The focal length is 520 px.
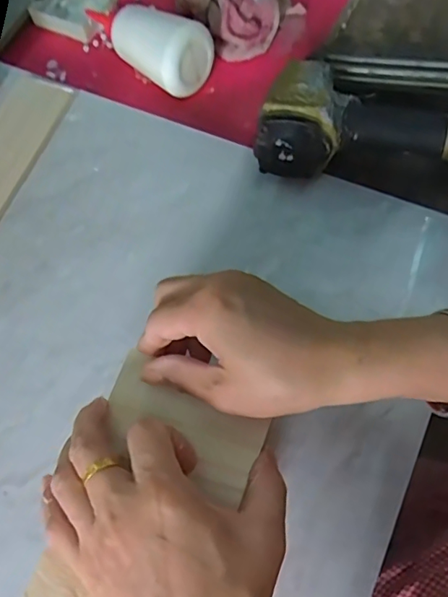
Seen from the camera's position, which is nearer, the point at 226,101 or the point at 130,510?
the point at 130,510

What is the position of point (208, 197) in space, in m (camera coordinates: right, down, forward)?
(-0.013, -0.086, 0.444)

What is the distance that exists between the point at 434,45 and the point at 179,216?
32.3 centimetres

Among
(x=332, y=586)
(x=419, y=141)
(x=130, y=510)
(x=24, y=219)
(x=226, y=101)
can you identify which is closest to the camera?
(x=130, y=510)

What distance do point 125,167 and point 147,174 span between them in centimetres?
2.3

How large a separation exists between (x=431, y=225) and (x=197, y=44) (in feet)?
0.880

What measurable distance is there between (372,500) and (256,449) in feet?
0.339

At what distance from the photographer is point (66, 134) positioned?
492 millimetres

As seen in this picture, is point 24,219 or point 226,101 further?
point 226,101

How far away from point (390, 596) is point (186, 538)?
7.62 inches

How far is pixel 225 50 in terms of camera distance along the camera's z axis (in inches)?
20.93

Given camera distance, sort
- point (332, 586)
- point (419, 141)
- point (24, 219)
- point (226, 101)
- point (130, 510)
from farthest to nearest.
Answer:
point (226, 101)
point (24, 219)
point (419, 141)
point (332, 586)
point (130, 510)

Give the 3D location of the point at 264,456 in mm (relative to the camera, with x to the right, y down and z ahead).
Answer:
(24, 93, 301)

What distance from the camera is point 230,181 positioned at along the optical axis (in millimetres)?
450

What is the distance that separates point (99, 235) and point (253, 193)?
0.136 meters

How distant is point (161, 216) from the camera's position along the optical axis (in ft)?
1.448

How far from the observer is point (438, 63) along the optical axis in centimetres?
47.5

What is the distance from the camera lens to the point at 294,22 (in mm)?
554

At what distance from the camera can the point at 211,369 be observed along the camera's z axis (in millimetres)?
289

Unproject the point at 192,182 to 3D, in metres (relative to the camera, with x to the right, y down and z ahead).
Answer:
(-0.027, -0.100, 0.448)

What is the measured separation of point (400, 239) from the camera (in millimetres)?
428

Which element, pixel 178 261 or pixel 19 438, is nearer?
pixel 19 438

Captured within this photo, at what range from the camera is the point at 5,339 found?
0.403 m
